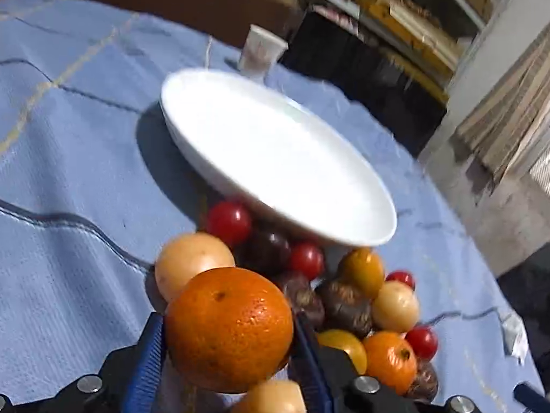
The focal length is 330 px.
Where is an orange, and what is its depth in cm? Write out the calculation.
Pixel: (230, 318)
Endpoints: (165, 330), (293, 330)
Span in pixels = 293 - 165 = 128 px
Physical span: about 4.4 cm
Depth = focal length * physical span / span in pixels = 330 * 4.4 / 128 = 11.3 cm
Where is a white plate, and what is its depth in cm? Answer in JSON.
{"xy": [263, 150], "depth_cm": 32.4}
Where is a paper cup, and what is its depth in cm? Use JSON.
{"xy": [263, 47], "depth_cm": 48.5}
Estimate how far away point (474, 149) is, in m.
1.26
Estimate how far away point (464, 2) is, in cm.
106.7
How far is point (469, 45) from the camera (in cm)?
132.6
